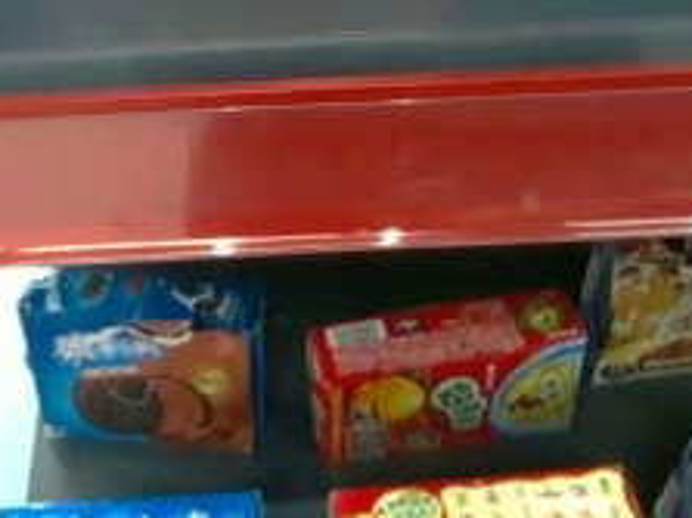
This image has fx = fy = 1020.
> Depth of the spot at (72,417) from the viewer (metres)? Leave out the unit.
0.564
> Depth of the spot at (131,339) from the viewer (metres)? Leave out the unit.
0.527
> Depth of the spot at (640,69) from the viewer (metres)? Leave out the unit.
0.220
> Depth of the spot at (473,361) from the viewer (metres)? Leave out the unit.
0.533
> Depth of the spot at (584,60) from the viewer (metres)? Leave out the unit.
0.224
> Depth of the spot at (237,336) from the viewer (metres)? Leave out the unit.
0.523
